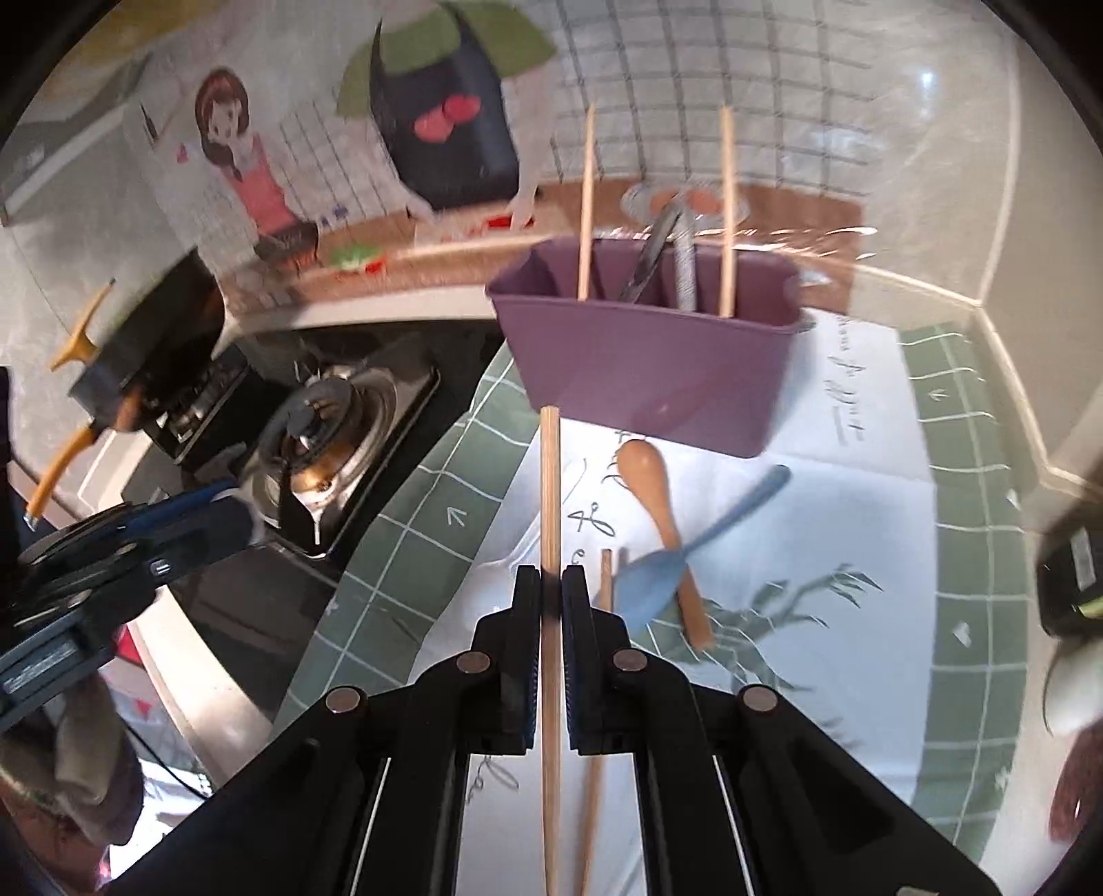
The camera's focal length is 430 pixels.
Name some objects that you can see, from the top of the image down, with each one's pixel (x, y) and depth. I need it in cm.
1. metal tongs: [675, 220]; 23.1 cm
2. purple plastic bin: [702, 380]; 22.6 cm
3. wooden spoon: [641, 466]; 27.0 cm
4. gas stove: [309, 470]; 31.8 cm
5. blue spoon: [642, 588]; 21.3 cm
6. white spoon: [487, 588]; 25.1 cm

